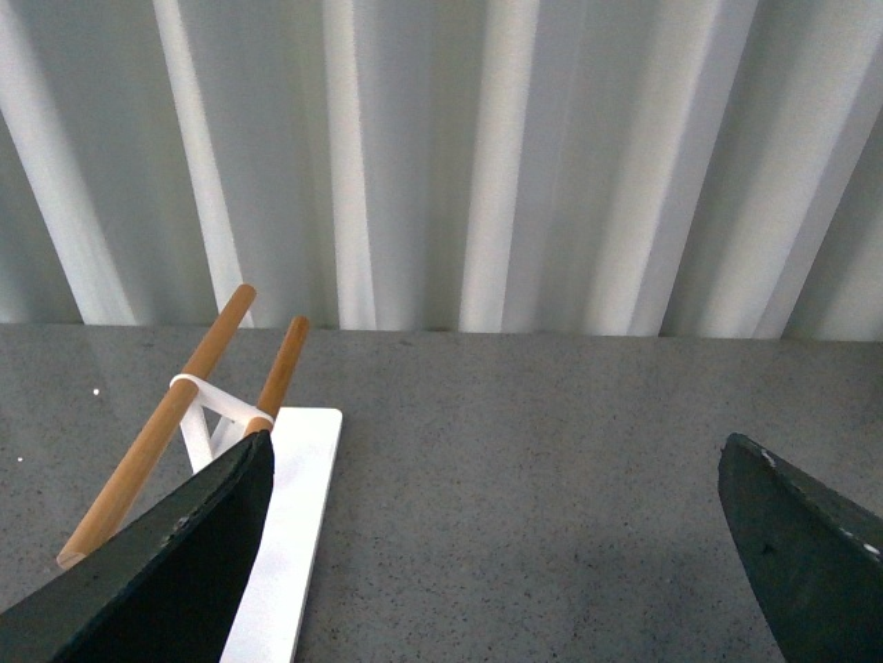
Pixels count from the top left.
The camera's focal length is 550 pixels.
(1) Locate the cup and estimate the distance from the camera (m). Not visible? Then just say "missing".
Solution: missing
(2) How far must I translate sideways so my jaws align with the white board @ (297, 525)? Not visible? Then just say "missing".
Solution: Left: 0.114 m.
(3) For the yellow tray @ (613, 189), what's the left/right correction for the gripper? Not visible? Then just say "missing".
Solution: missing
